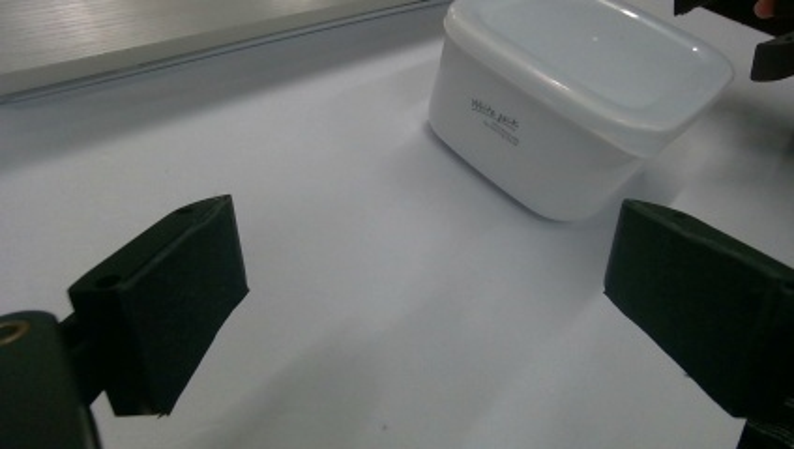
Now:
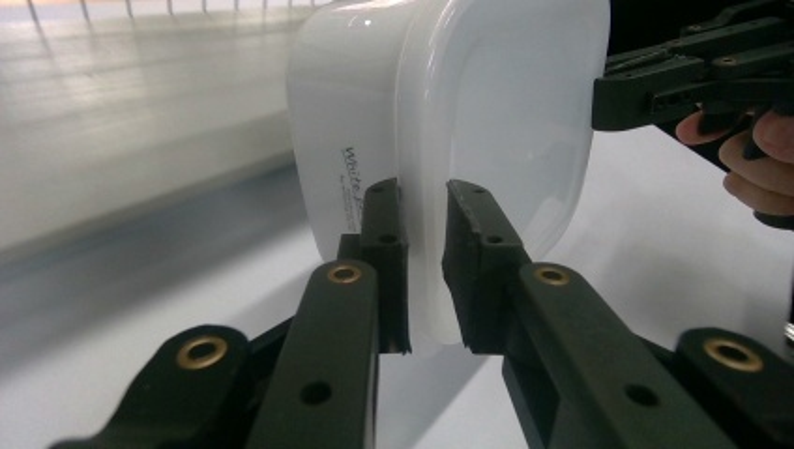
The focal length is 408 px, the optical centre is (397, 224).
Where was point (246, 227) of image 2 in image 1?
[316, 59]
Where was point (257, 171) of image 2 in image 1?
[321, 19]
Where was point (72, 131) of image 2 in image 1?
out of view
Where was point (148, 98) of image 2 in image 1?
out of view
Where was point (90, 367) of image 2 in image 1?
[213, 124]
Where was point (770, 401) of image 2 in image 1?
on the gripper
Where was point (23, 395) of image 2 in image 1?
[172, 134]
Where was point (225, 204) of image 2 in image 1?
[298, 46]
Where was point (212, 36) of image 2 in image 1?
out of view
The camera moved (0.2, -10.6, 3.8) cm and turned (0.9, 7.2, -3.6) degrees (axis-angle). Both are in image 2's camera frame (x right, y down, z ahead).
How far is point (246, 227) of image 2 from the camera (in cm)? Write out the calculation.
Same point in image 1: (316, 59)
Lens distortion: small
Without the rotation = (316, 59) rotated by (-0.9, -7.2, 3.6) degrees = (273, 55)
Disparity in y = 55 - 227 = -172 px
Pixels from centre = 55 - 224 = -169 px
Depth = (focal length * move down - pixels from centre * move ahead) / disparity = (408 * (-10.6) - (-169) * 3.8) / (-172) = (-4324.8 - (-642.2)) / (-172) = -3682.6 / (-172) = 21.4 cm
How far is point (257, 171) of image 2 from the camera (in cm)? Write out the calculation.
Same point in image 1: (321, 19)
Lens distortion: small
Without the rotation = (321, 19) rotated by (-0.9, -7.2, 3.6) degrees = (281, 15)
Disparity in y = 15 - 171 = -156 px
Pixels from centre = 15 - 224 = -209 px
Depth = (focal length * move down - pixels from centre * move ahead) / disparity = (408 * (-10.6) - (-209) * 3.8) / (-156) = (-4324.8 - (-794.2)) / (-156) = -3530.6 / (-156) = 22.6 cm
